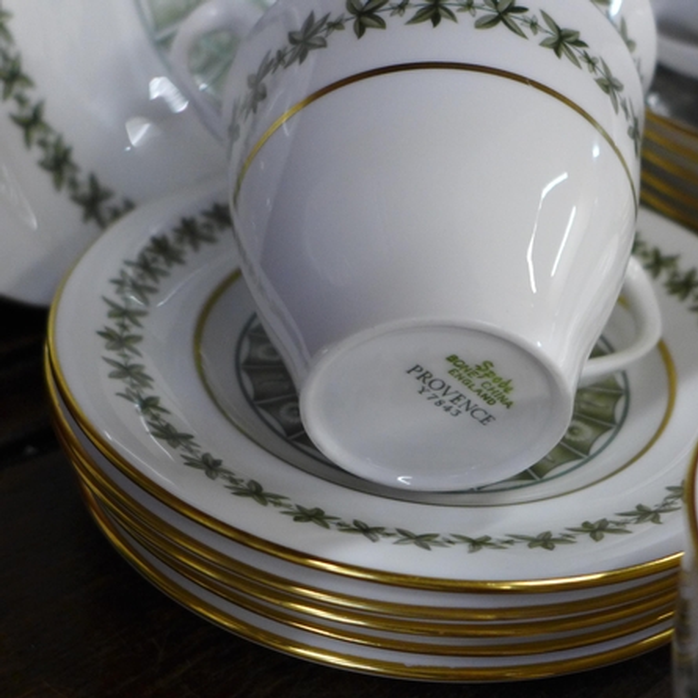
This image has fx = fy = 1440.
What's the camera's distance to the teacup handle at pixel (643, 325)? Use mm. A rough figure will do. Maybe 273mm.
